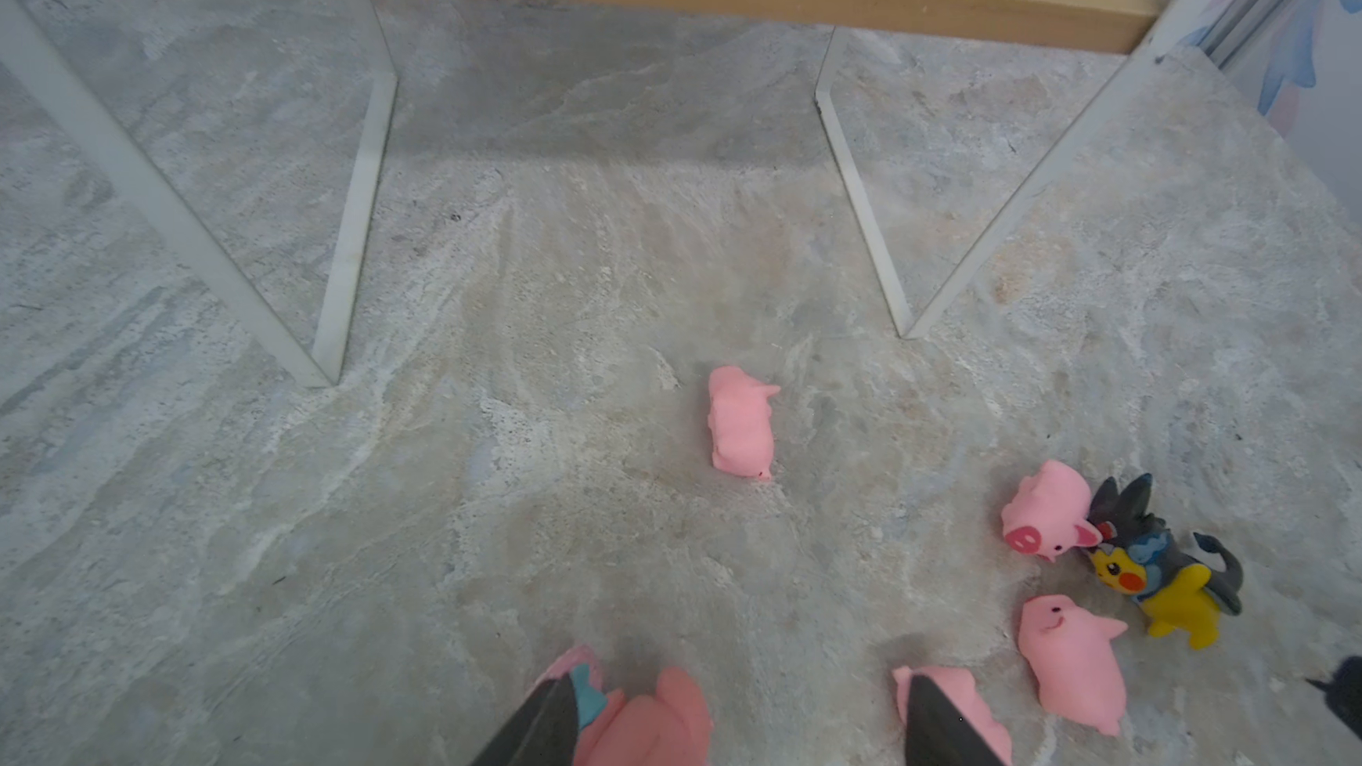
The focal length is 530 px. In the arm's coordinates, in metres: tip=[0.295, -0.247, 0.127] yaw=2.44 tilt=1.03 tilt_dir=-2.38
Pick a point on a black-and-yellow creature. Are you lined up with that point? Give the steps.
Black-and-yellow creature: at (1160, 571)
Where the gripper would land, going straight down: (691, 716)
Gap right in the image ≈ 0.191 m
Gap up in the image ≈ 0.049 m
Image right, in the arm's axes = (cos(yaw), sin(yaw)) = (cos(2.44), sin(2.44)) = (-0.764, 0.645)
Image up, in the arm's axes = (-sin(yaw), cos(yaw)) = (-0.645, -0.764)
Move = gap right · image right + gap up · image up = 0.191 · (-0.764, 0.645) + 0.049 · (-0.645, -0.764) = (-0.178, 0.086) m
Goal = tip + move = (0.295, -0.247) + (-0.178, 0.086) = (0.117, -0.161) m
Distance to move = √((-0.178)² + 0.086²) = 0.198 m
Lined up (within 0.02 m)? 0.198 ≥ 0.02, so no
